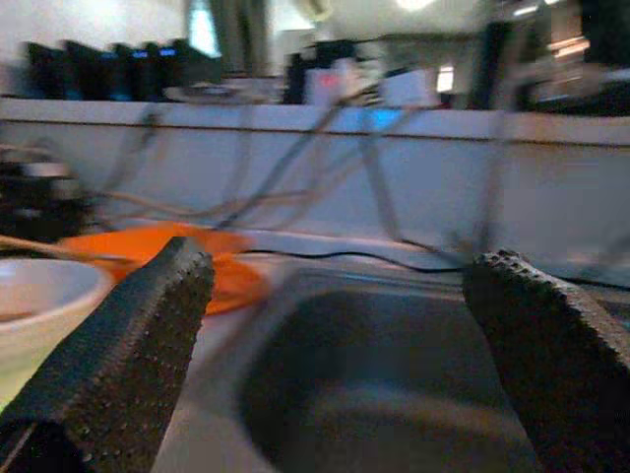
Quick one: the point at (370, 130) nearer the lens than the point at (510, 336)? no
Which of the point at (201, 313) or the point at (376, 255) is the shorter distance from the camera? the point at (201, 313)
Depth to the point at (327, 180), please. 58.5 centimeters
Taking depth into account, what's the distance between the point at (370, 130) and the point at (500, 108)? 16.2 centimeters
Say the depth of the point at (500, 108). 47.0 centimeters
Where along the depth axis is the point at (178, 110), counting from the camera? 60.7 centimeters
